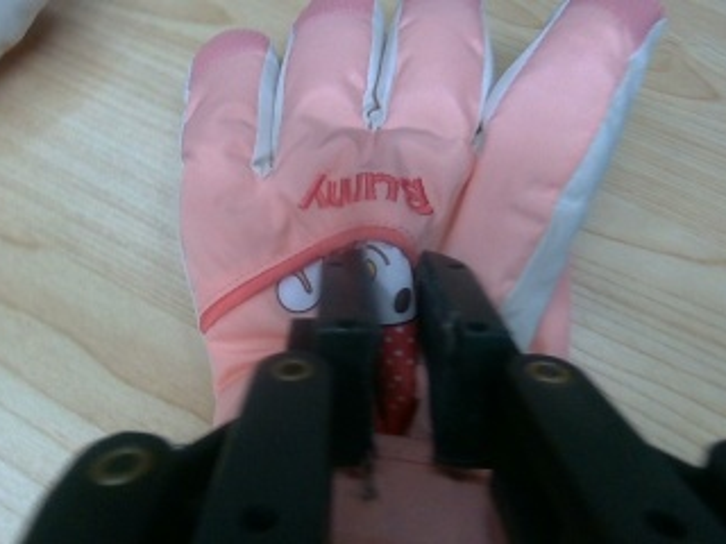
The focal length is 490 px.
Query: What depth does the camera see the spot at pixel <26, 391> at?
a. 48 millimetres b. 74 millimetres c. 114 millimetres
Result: c
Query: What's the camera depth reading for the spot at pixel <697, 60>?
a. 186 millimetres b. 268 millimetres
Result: a
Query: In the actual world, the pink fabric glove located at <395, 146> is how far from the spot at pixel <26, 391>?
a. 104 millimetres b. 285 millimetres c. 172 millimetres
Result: a
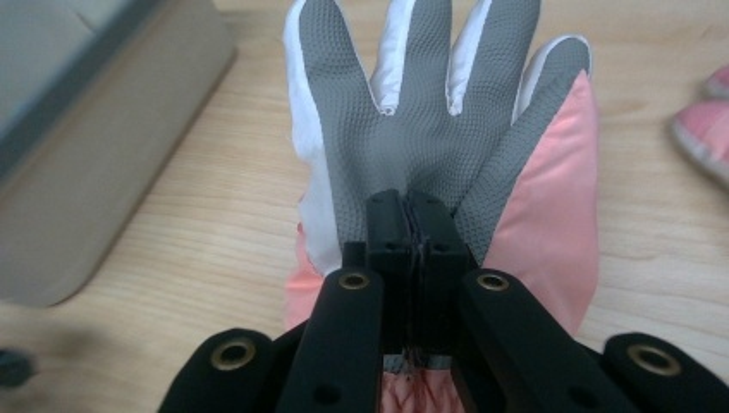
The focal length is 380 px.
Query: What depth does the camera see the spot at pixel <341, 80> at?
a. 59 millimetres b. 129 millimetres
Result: b
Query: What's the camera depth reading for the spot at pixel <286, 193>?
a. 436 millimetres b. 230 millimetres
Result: b
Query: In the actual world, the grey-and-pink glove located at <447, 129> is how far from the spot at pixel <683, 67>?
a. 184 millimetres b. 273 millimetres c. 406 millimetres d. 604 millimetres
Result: a
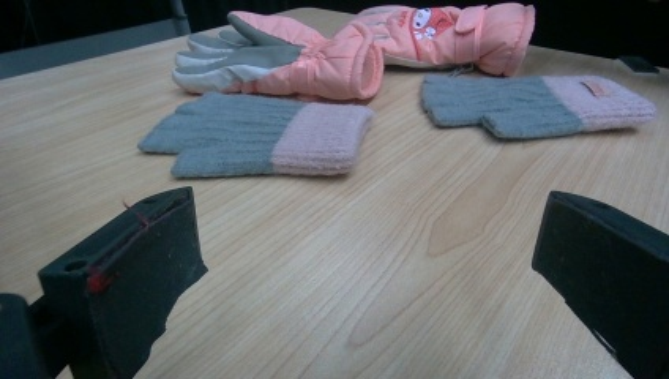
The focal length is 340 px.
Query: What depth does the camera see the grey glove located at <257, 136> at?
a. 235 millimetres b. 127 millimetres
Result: a
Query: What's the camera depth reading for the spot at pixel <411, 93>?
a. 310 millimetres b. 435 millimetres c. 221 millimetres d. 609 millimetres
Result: a
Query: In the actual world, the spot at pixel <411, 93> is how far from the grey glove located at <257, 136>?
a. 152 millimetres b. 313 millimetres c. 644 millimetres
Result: a
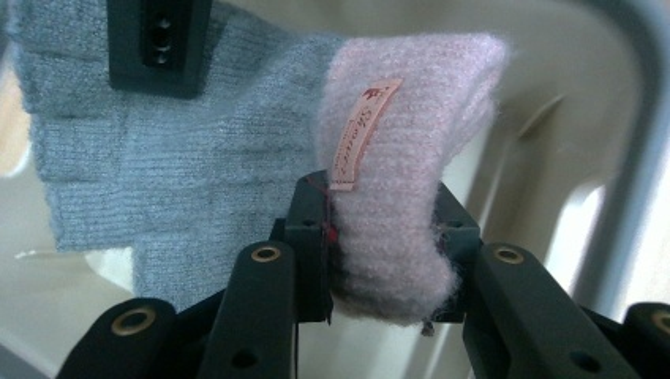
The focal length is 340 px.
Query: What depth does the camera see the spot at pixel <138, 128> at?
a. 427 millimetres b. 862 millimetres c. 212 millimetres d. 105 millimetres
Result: d
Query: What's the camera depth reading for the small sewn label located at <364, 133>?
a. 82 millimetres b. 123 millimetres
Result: a
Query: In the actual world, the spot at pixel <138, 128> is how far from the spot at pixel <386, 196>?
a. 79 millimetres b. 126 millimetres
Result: a
